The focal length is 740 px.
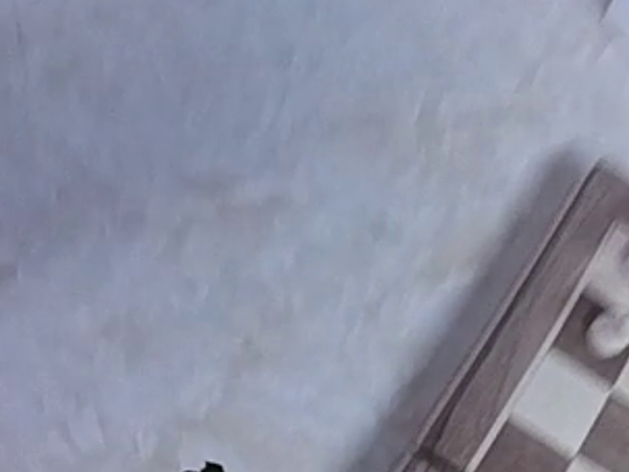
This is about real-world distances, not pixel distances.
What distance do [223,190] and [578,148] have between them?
161 millimetres

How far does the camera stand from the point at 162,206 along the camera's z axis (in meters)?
0.305

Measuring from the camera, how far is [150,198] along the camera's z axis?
0.306m

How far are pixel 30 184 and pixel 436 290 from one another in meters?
0.180

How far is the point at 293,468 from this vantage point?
0.278 m

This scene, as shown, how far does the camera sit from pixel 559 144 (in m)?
0.321

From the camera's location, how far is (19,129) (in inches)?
12.27

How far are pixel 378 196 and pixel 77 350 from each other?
0.463 ft

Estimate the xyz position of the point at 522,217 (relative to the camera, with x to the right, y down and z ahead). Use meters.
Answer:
(0.090, -0.007, 0.310)

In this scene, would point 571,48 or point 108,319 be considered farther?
point 571,48

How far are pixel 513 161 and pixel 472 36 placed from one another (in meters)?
0.066

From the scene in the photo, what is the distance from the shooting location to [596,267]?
0.913 feet

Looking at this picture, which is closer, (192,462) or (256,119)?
(192,462)

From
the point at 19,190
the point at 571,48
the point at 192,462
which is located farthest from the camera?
the point at 571,48

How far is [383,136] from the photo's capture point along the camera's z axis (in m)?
0.318

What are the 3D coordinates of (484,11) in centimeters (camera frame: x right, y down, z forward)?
(8.2, -10.9, 34.0)

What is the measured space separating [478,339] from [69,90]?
209mm

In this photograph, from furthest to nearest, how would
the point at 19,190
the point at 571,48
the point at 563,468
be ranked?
the point at 571,48, the point at 19,190, the point at 563,468

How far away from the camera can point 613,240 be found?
0.282 meters

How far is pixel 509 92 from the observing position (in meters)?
0.327

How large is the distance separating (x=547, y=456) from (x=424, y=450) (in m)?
0.046

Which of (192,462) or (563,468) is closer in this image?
(563,468)

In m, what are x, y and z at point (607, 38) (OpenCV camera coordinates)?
(0.146, -0.099, 0.339)
